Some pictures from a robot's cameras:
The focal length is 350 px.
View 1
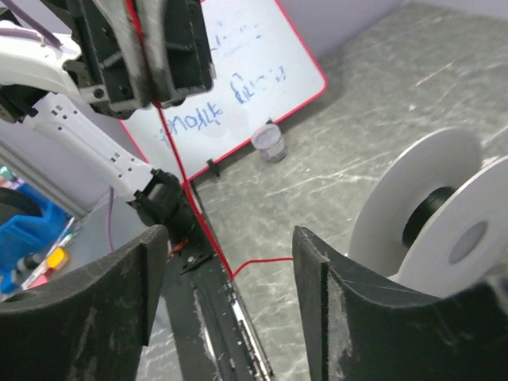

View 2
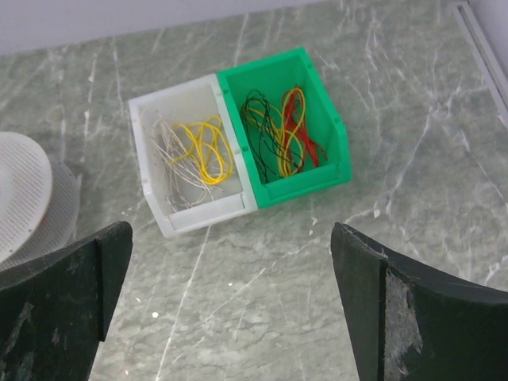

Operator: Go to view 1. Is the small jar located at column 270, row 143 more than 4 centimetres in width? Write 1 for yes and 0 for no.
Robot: 1
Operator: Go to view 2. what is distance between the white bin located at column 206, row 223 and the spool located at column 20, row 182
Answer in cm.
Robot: Just about 24.4 centimetres.
